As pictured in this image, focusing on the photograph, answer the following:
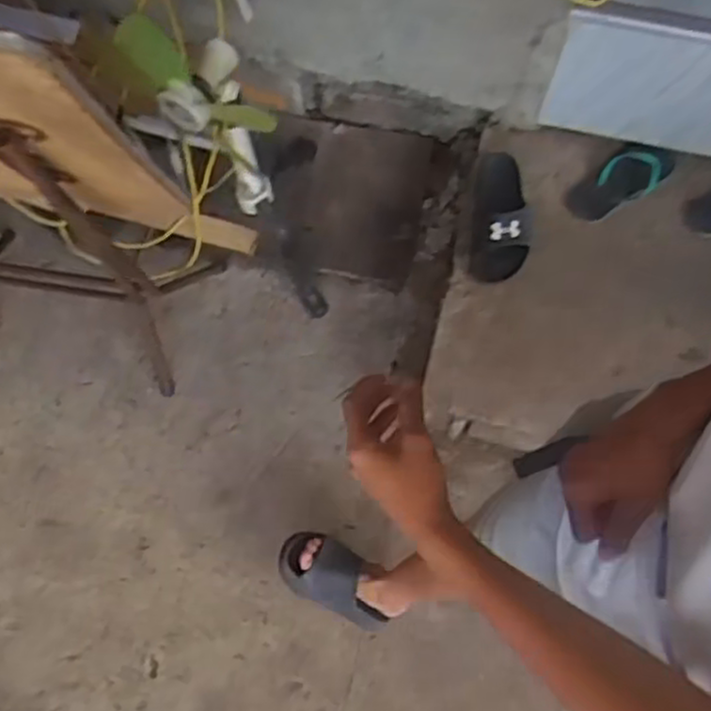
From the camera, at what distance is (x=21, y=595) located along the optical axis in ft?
4.956

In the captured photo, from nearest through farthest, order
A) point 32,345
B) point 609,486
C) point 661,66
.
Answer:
point 609,486
point 661,66
point 32,345

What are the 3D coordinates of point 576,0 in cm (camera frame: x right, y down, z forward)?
(35.8, -57.3, 121.3)

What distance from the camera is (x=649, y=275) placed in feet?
4.793

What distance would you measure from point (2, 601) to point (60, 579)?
116mm

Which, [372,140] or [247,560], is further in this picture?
[372,140]

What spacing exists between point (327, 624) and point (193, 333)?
0.669 metres

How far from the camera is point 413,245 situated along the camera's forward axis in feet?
5.443

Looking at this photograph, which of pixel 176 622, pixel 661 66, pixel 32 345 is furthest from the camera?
pixel 32 345

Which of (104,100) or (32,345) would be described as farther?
(32,345)

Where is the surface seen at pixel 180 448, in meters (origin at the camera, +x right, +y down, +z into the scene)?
(-0.369, 0.195, 1.579)

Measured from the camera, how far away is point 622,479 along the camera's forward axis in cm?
55.0

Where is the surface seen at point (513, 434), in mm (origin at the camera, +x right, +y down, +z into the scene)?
(294, 148, 1401)

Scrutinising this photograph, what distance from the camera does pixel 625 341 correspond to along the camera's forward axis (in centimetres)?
141.7

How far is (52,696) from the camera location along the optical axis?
1431 mm

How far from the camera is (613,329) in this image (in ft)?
4.683

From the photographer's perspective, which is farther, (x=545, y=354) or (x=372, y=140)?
(x=372, y=140)

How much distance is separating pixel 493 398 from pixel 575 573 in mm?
745

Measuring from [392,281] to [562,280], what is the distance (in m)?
0.369

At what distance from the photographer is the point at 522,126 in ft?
5.137

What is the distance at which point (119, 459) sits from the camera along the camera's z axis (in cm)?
157.1

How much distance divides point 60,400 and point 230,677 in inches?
27.86

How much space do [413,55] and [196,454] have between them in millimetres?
902
